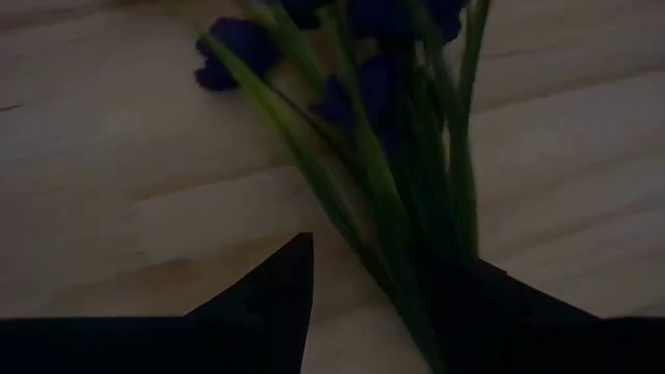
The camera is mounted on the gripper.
How far does the surface at [411, 94] lie from the point of view of this shot, in inches? Digits only.
4.6
Could you work out the distance between the surface at [615, 222] and the surface at [235, 115], in inches? Digits only.
6.1
Based on this photo, what's the distance between the surface at [206, 259] and the surface at [301, 335], in inches? Digits only.
1.9
Calculate the distance from the surface at [378, 217] to the surface at [411, 94]. Report lengths in inches. Digits only.
1.8
